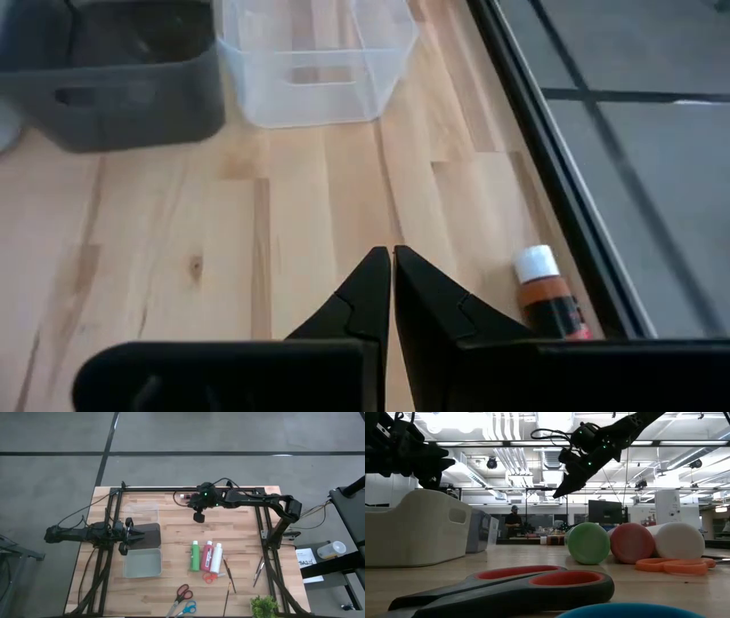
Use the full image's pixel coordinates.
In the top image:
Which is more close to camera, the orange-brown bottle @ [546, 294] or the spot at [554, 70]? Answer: The nearer one is the orange-brown bottle @ [546, 294].
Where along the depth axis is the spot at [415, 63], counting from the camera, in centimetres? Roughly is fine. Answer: It's 37 centimetres away.
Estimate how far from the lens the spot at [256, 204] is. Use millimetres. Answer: It's roughly 272 millimetres from the lens.
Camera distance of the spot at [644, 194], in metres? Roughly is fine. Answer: It's about 1.45 metres away.
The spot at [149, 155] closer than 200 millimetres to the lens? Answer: Nope
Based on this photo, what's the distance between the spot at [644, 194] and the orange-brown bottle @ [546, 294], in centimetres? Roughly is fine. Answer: Straight line: 156 centimetres.
